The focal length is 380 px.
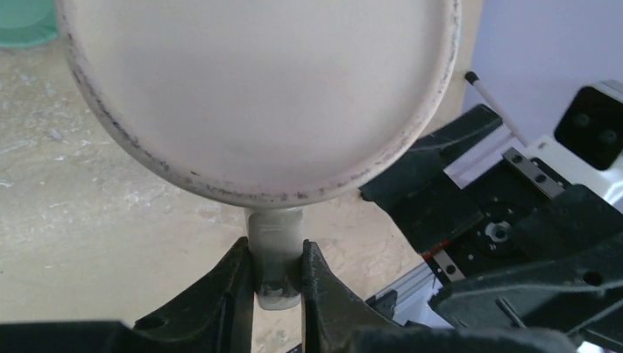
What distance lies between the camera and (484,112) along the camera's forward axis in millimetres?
260

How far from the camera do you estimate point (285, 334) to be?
0.549 m

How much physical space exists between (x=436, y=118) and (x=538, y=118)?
0.189 metres

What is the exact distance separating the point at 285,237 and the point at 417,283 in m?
0.822

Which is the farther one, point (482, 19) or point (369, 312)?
point (482, 19)

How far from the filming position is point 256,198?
0.298 feet

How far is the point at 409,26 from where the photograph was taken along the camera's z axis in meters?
0.095

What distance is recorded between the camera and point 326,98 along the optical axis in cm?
9.3

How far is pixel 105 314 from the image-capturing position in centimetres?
33.2

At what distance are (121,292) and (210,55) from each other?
322mm

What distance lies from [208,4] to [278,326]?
0.509 metres

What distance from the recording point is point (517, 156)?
25.5 cm

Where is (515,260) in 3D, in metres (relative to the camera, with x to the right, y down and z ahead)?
(0.123, 0.051, 0.230)

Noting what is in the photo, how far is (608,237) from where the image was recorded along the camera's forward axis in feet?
0.626

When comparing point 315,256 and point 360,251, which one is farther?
point 360,251

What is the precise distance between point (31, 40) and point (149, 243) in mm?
189

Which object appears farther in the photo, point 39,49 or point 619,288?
point 39,49

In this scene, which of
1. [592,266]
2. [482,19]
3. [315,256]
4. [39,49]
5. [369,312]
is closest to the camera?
[369,312]

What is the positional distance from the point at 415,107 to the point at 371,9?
0.027 metres

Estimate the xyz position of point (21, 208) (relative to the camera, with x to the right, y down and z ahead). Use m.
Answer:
(-0.211, 0.023, 0.263)

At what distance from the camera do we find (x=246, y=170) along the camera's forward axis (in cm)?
9.1

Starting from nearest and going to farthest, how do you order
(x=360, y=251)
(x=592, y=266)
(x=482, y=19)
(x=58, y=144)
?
(x=592, y=266) → (x=58, y=144) → (x=360, y=251) → (x=482, y=19)

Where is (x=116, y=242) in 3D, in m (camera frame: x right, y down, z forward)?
(-0.171, 0.058, 0.323)
